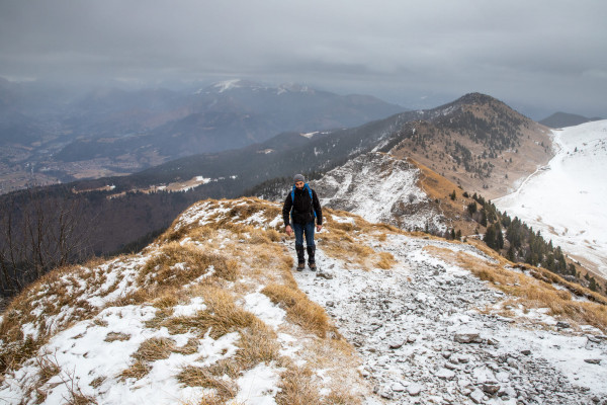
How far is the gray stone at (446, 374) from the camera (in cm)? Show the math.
Edge pixels: (437, 371), (454, 376)
Real size ≈ 33.4 cm
Apparent size = √((454 - 437)² + (376 - 371)²) = 18 px
Focal length ≈ 270 px
Depth = focal length × real size / apparent size = 270 × 33.4 / 18 = 501.0 cm
